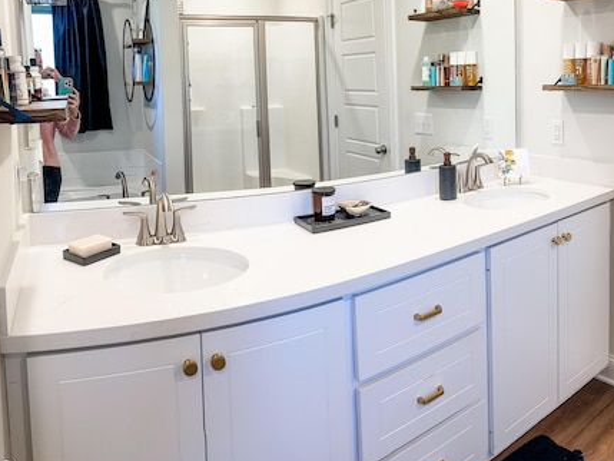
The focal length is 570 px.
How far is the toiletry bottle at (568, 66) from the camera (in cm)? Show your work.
Edge pixels: (566, 43), (569, 85)
Physical size ≈ 18.3 cm
Size in the image = √((569 - 566)² + (85 - 43)²) = 42 px
Distance from the camera = focal length × physical size / size in the image = 570 × 18.3 / 42 = 248.4 cm
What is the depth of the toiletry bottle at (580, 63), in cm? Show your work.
Edge pixels: (580, 42), (580, 85)
Physical size ≈ 18.4 cm
Size in the image = 85 - 42 = 43 px
Distance from the camera = focal length × physical size / size in the image = 570 × 18.4 / 43 = 243.9 cm
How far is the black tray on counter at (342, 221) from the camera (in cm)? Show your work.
Edge pixels: (299, 225), (389, 212)
Physical size ≈ 31.9 cm
Size in the image = √((389 - 299)² + (225 - 212)²) = 91 px
Distance from the camera = focal length × physical size / size in the image = 570 × 31.9 / 91 = 199.8 cm
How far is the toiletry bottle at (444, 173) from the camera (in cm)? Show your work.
Edge pixels: (438, 146), (453, 200)
Physical size ≈ 23.1 cm
Size in the image = √((453 - 438)² + (200 - 146)²) = 56 px
Distance from the camera = focal length × physical size / size in the image = 570 × 23.1 / 56 = 235.1 cm
